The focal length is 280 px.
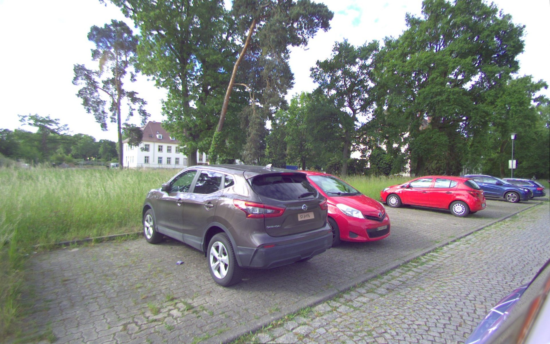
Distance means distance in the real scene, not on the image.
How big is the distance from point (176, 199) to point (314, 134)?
3216 centimetres

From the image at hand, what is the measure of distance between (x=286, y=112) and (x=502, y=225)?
4966cm

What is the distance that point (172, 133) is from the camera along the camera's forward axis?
105 ft

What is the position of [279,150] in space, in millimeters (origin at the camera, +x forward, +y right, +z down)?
(58560, 1638, -3642)

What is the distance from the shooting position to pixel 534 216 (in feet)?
36.0

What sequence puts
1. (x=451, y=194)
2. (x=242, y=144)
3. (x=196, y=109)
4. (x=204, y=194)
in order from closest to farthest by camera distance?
(x=204, y=194) → (x=451, y=194) → (x=196, y=109) → (x=242, y=144)

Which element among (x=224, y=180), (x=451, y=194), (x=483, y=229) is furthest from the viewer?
(x=451, y=194)

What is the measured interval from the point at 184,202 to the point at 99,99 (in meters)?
44.0

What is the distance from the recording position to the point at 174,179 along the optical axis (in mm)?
5230

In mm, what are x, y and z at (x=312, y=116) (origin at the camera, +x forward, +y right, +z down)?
(38153, 5577, -6711)

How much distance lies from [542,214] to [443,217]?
4.76 metres

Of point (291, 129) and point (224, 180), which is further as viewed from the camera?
point (291, 129)

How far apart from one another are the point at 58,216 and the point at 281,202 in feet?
16.3

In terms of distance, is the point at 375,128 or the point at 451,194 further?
the point at 375,128

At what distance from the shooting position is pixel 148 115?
42.2m

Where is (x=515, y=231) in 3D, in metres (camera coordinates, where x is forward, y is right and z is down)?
(7.74, 6.64, 1.64)

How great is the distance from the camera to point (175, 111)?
1242 inches

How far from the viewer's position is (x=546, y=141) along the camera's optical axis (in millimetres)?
66392

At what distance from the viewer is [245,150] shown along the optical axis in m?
27.2

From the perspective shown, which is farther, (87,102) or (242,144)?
(87,102)

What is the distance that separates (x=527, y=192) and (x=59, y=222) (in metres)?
22.6

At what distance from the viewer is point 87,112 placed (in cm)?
3996

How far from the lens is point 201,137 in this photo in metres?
31.1
